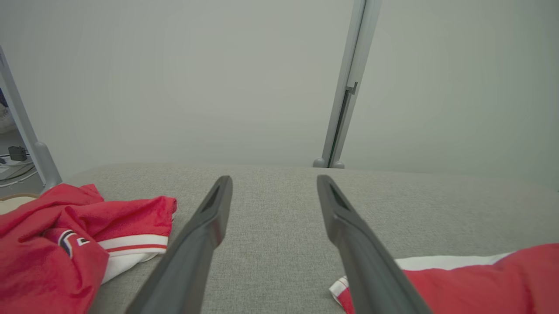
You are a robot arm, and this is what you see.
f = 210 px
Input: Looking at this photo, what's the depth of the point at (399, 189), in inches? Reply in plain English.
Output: The point at (399, 189) has a depth from the camera of 15in.
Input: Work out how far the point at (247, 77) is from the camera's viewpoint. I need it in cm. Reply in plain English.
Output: In camera coordinates, the point at (247, 77) has a depth of 62cm.
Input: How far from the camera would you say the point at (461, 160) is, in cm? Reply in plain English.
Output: Seen from the camera, the point at (461, 160) lies at a depth of 76cm.
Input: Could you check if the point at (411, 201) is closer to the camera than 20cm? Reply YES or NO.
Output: NO
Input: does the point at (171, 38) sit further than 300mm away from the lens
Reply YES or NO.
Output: YES
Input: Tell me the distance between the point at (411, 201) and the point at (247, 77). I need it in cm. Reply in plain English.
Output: Straight-line distance, the point at (411, 201) to the point at (247, 77): 52cm.
